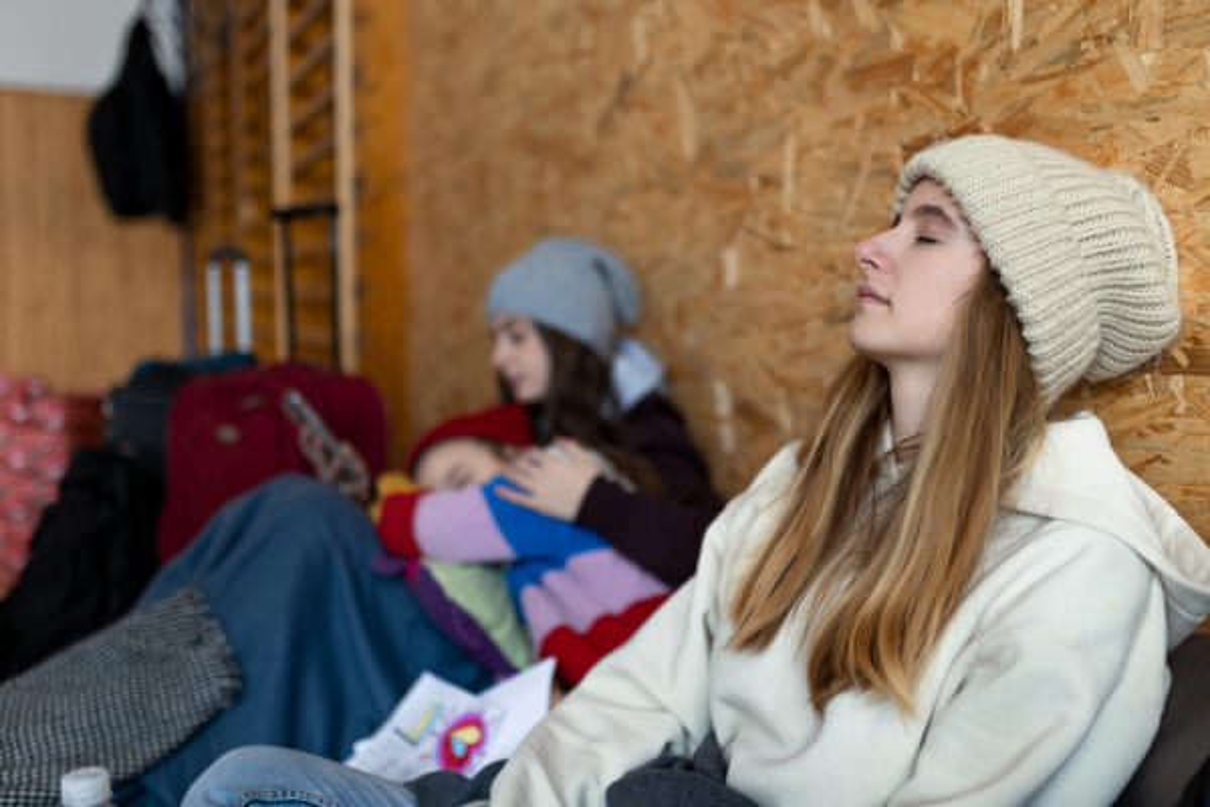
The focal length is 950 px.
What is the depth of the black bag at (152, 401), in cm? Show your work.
Edges: (250, 353), (153, 470)
Actual size ≈ 33.1 cm
Apparent size = √((250 - 153)² + (470 - 353)²) = 152 px
Depth = focal length × actual size / apparent size = 950 × 33.1 / 152 = 206.9 cm
